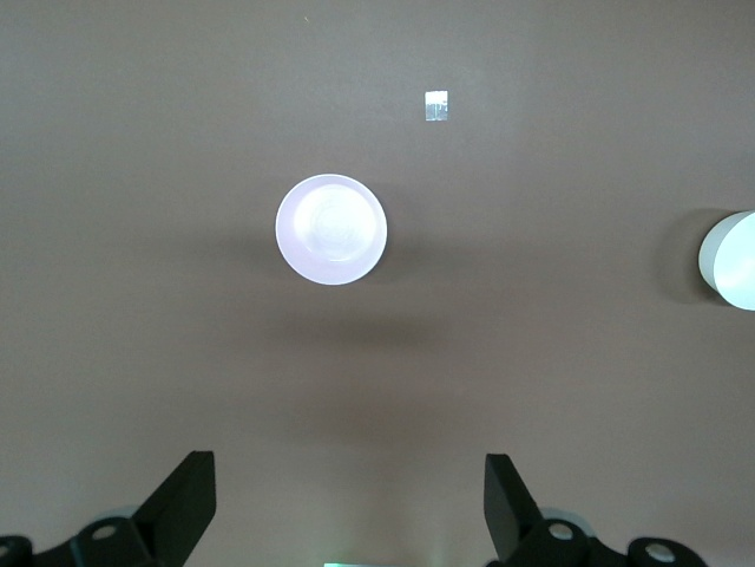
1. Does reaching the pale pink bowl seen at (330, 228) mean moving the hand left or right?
Left.
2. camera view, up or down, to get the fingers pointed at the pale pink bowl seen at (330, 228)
Up.
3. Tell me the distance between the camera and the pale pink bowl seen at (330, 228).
About 53.6 centimetres.
